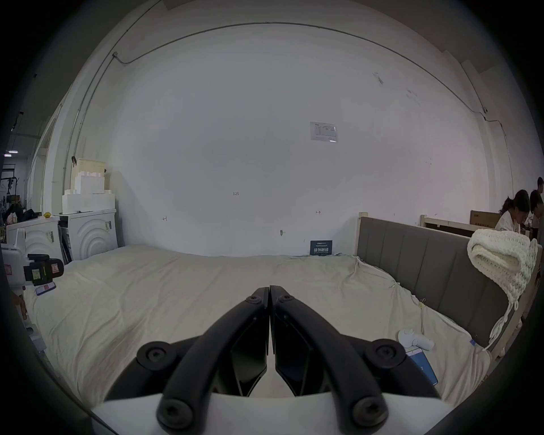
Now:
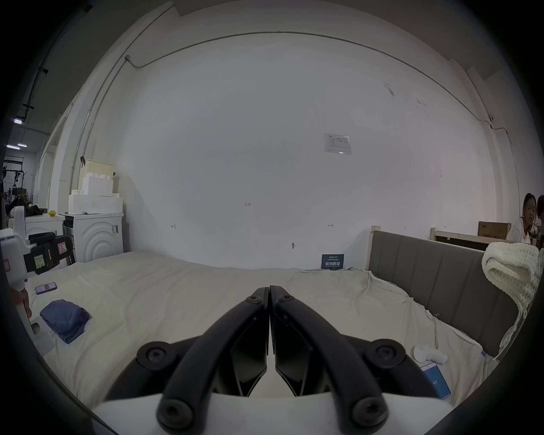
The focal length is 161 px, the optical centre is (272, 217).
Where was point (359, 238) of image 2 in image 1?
[347, 224]
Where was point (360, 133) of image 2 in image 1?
[347, 121]
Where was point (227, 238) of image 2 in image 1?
[217, 227]
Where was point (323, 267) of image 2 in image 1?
[311, 253]
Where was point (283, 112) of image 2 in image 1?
[269, 102]
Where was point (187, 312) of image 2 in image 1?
[178, 299]
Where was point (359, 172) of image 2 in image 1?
[346, 160]
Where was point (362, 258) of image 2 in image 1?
[350, 244]
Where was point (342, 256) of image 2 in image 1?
[330, 242]
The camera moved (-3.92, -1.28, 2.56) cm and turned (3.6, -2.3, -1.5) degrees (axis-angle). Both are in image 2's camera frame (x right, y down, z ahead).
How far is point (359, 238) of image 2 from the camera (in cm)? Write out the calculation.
In image 1: (347, 224)
Lens distortion: too large to triangulate
Depth by eye ≈ 113.1 cm
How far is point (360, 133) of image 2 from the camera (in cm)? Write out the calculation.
In image 1: (347, 121)
Lens distortion: too large to triangulate
Depth by eye ≈ 110.2 cm
